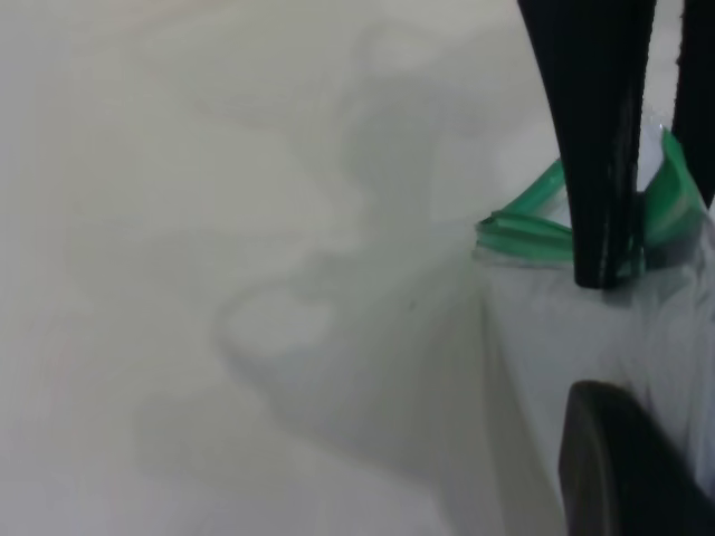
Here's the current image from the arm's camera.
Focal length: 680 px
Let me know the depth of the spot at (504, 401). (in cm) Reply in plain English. The spot at (504, 401) lies at roughly 28.8 cm from the camera.
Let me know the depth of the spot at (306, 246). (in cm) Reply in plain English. The spot at (306, 246) lies at roughly 33.6 cm from the camera.
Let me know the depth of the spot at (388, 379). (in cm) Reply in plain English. The spot at (388, 379) lies at roughly 29.6 cm from the camera.
